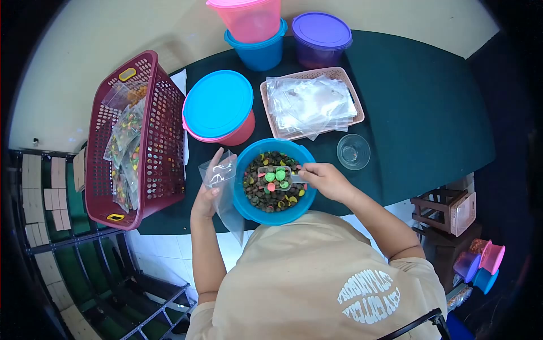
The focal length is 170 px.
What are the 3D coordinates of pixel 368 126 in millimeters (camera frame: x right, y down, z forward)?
(346, -169, 554)

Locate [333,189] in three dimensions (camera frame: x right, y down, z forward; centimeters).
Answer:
(11.4, 3.3, 32.2)

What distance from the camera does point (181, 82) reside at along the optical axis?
65.4cm

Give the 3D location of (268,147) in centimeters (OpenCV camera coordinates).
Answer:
(-1.9, -7.9, 54.5)

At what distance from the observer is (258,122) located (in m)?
0.666

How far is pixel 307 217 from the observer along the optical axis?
0.415 metres

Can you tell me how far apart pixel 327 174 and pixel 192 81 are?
71.1 cm

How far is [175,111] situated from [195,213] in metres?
0.404

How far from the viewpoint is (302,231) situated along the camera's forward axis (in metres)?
0.351

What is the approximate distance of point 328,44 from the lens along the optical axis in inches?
16.64

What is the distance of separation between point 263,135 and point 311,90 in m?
0.254

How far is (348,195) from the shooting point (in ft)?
1.026

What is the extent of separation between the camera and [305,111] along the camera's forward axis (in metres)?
0.547

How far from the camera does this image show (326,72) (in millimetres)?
550

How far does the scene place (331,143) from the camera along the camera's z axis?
0.590 meters
